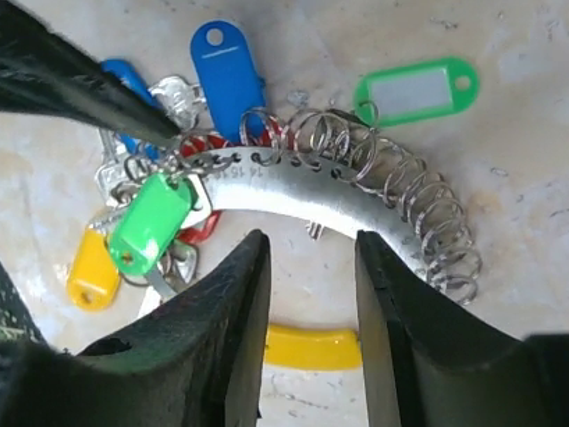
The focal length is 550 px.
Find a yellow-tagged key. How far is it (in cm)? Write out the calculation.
Position in the image: (93, 283)
Endpoints: (74, 264), (120, 280)
Size in the image = √((120 - 74)² + (280 - 264)²) = 49 px
Real size ≈ 2.2 cm
Depth = focal length · real size / size in the image = 550 · 2.2 / 49 = 24.7 cm
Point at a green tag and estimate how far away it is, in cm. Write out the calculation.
Position in the image: (436, 88)
Endpoints: (353, 105), (477, 80)
Size in the image = √((477 - 353)² + (105 - 80)²) = 126 px
Real size ≈ 4.9 cm
Depth = focal length · real size / size in the image = 550 · 4.9 / 126 = 21.4 cm
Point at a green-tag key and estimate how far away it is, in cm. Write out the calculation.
Position in the image: (155, 216)
Endpoints: (127, 211), (172, 239)
Size in the image = √((172 - 127)² + (239 - 211)²) = 53 px
Real size ≈ 2.1 cm
Depth = focal length · real size / size in the image = 550 · 2.1 / 53 = 21.8 cm
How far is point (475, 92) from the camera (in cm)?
21.1
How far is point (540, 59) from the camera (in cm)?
20.6
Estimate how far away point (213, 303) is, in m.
0.092
